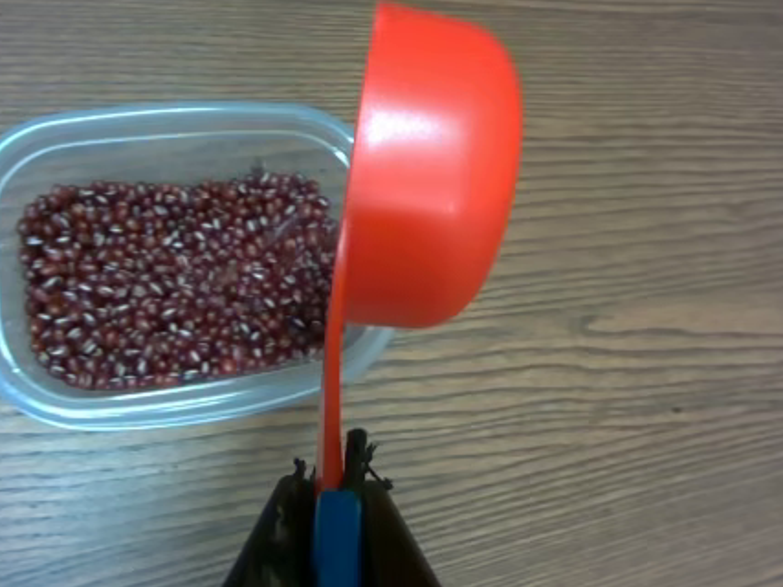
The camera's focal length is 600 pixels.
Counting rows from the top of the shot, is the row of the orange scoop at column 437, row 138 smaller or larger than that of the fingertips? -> smaller
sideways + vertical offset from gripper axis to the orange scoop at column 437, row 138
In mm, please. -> 15 mm to the right, then 52 mm up
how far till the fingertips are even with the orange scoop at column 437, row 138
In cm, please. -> 3 cm
